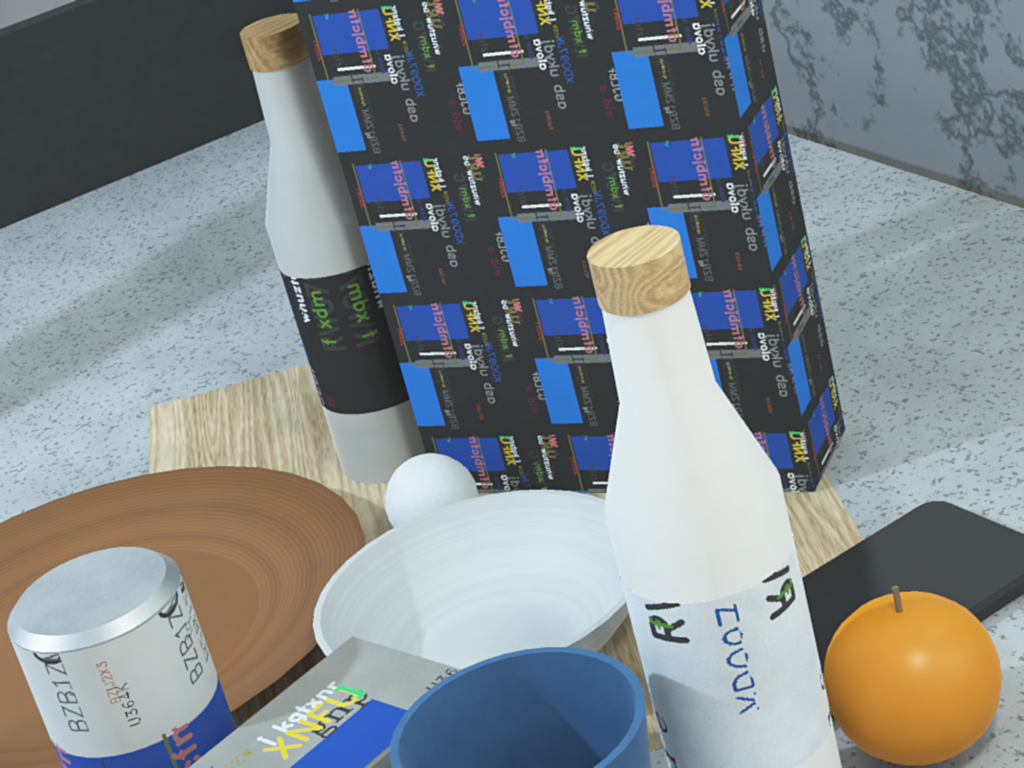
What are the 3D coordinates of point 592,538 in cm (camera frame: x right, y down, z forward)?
(3.5, 6.7, 95.9)

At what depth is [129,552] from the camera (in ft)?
2.74

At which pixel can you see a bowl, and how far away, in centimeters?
[481,581], 97.7 centimeters

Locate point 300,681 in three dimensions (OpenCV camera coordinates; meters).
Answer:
(-0.079, 0.111, 0.825)

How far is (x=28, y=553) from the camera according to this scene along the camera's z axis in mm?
1099

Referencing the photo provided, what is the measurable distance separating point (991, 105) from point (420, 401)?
460 millimetres

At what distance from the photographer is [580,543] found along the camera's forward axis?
96.3 centimetres

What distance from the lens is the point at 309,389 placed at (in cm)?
121.9

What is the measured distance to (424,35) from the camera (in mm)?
950

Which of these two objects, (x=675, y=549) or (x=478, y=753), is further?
(x=478, y=753)

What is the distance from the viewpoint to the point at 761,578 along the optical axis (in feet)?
2.39

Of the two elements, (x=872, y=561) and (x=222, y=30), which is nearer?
(x=872, y=561)

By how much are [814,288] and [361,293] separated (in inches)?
8.48

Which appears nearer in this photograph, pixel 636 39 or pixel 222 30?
pixel 636 39

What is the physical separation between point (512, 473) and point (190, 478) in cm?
17.4

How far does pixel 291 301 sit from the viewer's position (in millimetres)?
1073

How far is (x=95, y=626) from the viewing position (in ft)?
2.60

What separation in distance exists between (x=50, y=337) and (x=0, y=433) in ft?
0.41
